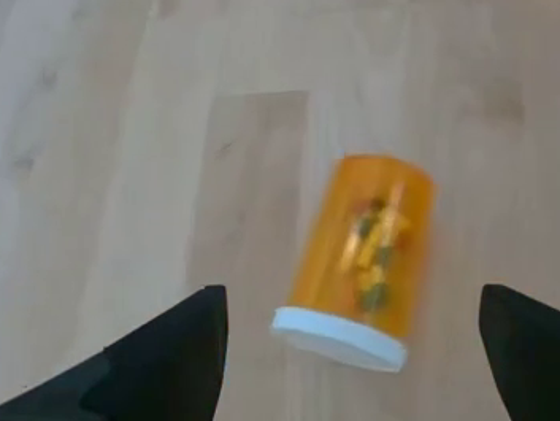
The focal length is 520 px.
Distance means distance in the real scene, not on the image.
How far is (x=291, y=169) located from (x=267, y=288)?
0.175 feet

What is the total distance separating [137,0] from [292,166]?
0.144 meters

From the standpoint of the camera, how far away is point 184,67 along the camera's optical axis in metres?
0.264

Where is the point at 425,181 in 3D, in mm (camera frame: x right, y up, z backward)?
(53, 10, -184)

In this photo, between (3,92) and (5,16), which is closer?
(3,92)

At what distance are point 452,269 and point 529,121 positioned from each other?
0.070 metres

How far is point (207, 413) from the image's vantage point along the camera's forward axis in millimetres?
92

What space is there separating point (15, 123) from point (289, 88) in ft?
0.493

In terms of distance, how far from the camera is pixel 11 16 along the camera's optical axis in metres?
0.314

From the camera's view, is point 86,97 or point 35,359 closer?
point 35,359

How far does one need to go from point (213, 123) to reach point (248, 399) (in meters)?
0.126

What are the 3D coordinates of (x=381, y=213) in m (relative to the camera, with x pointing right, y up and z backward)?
(0.036, -0.001, -0.179)

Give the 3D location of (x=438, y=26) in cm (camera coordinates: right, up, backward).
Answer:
(7.3, 8.4, -23.3)

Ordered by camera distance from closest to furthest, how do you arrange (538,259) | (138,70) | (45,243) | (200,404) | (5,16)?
(200,404), (538,259), (45,243), (138,70), (5,16)

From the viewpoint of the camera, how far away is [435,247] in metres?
0.196

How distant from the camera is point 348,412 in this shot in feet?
0.596

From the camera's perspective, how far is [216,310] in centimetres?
9.7

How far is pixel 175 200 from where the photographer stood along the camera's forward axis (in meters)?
0.235

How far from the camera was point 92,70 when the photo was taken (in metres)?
0.279

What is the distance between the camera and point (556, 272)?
180 millimetres

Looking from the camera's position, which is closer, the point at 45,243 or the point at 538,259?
the point at 538,259

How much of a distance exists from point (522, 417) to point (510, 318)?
0.017 m

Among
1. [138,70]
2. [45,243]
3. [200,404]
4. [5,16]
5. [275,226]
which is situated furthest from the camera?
[5,16]
